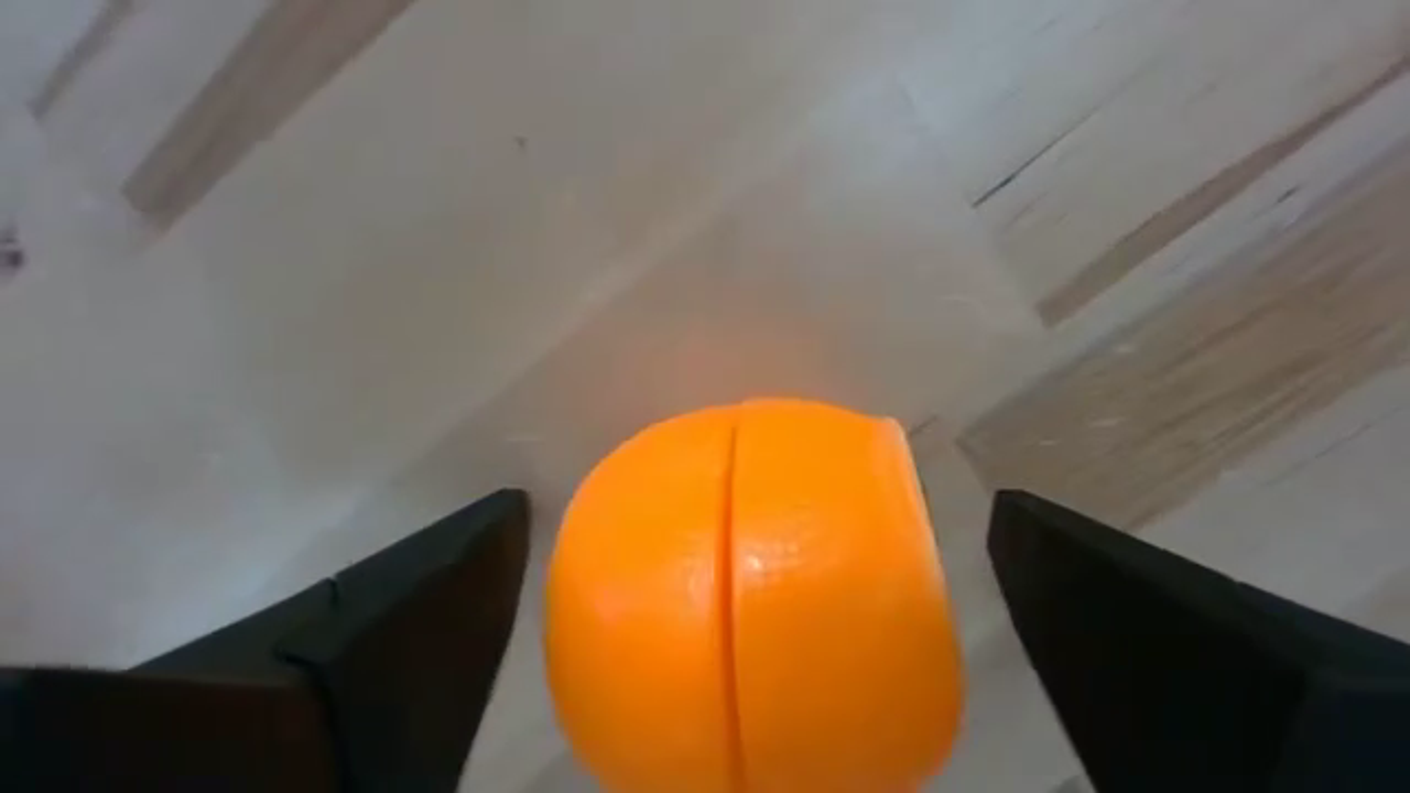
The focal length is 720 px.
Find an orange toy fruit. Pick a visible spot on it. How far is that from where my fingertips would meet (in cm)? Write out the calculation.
Where the fingertips would meet: at (776, 527), depth ~ 11.0 cm
Orange toy fruit: at (756, 650), depth ~ 7.4 cm
Ahead = object depth - fingertip depth = 7.4 - 11.0 = -3.6 cm
Right of the fingertips ~ -0.5 cm
Down from the fingertips ~ 0.7 cm
Total distance = sqrt(ahead**2 + right**2 + down**2) = sqrt((-3.6)**2 + (-0.5)**2 + 0.7**2) = 3.7 cm
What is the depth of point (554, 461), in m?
0.109
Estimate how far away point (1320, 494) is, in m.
0.127
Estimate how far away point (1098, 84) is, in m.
0.098
